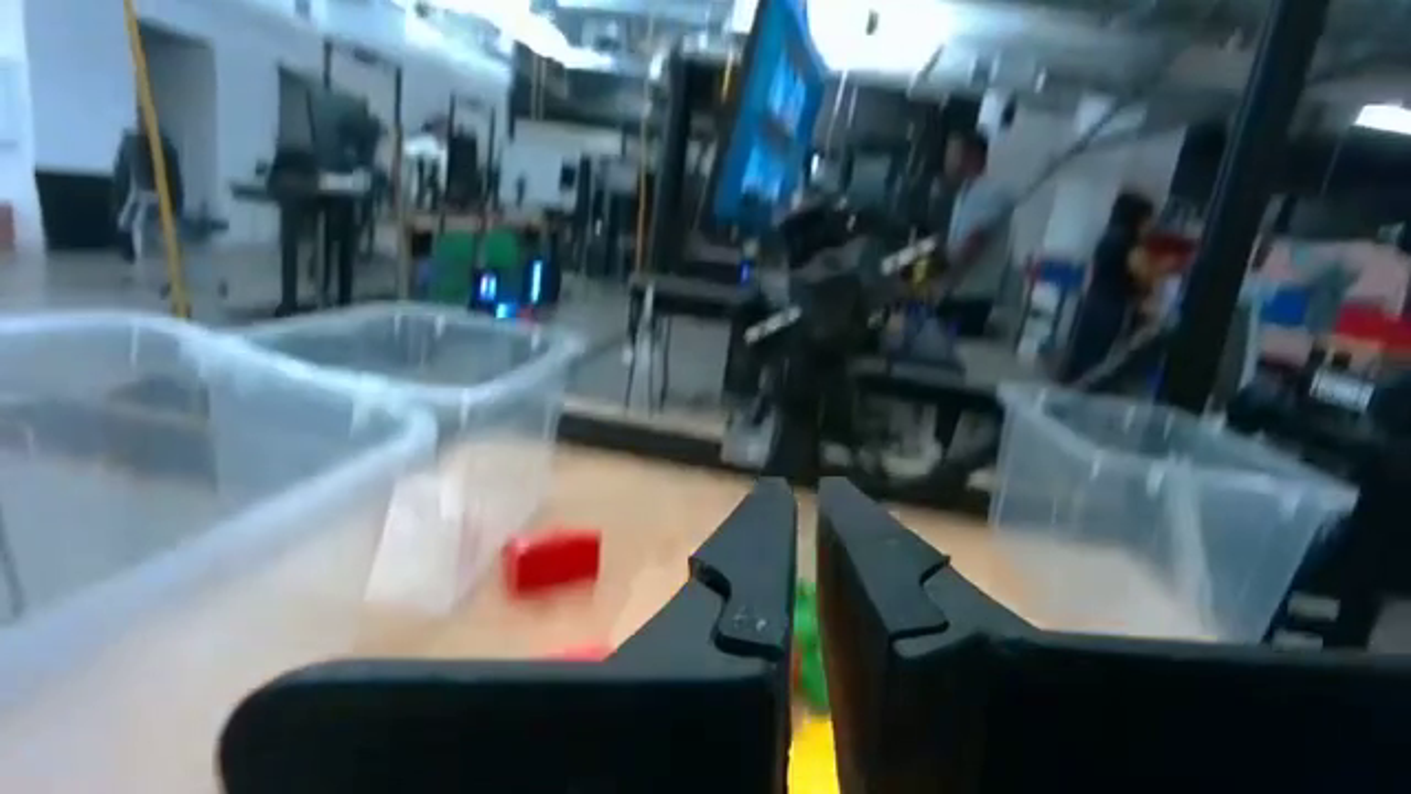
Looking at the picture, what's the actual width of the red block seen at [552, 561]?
0.037 meters

